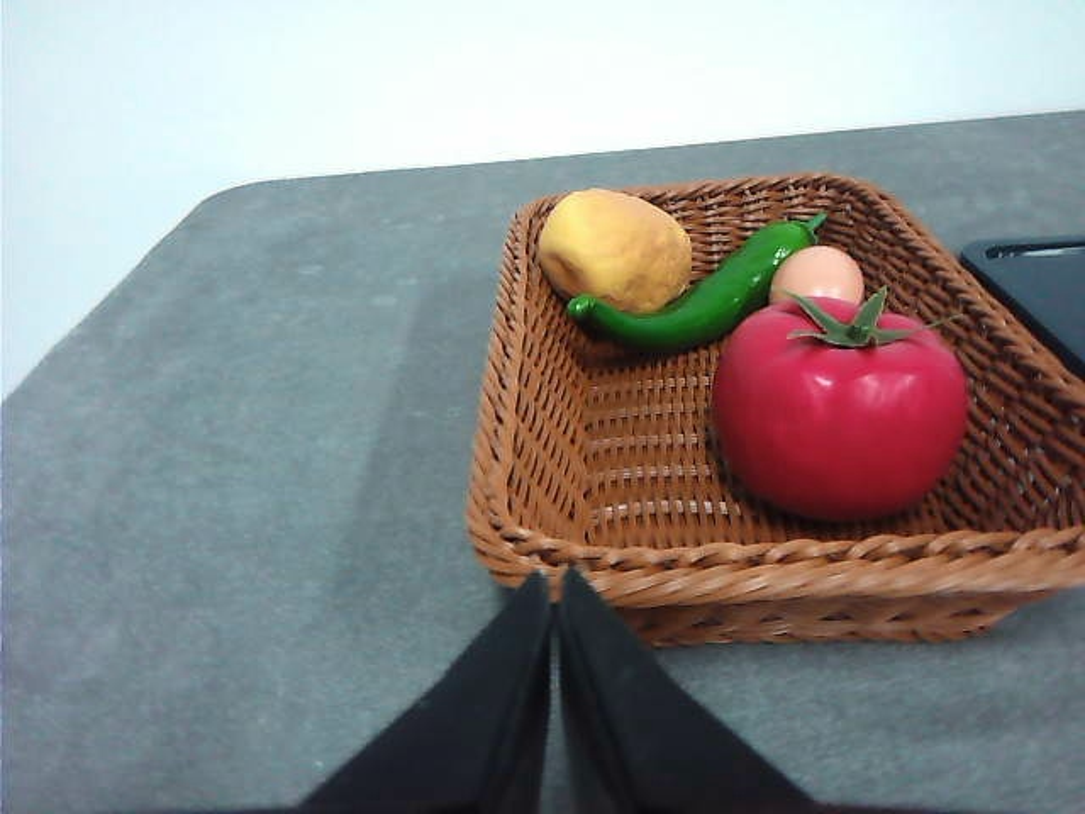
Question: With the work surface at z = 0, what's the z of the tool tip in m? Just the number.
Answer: 0.116

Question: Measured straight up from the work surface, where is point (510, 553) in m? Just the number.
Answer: 0.061

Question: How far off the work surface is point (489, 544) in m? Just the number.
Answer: 0.060

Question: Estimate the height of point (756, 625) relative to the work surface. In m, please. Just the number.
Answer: 0.019

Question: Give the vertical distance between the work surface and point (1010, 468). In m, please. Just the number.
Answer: 0.037

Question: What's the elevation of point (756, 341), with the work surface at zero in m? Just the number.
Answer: 0.074

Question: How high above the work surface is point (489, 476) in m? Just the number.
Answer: 0.062

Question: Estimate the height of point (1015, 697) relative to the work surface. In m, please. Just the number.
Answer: 0.000

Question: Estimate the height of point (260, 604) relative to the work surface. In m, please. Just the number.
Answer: 0.000

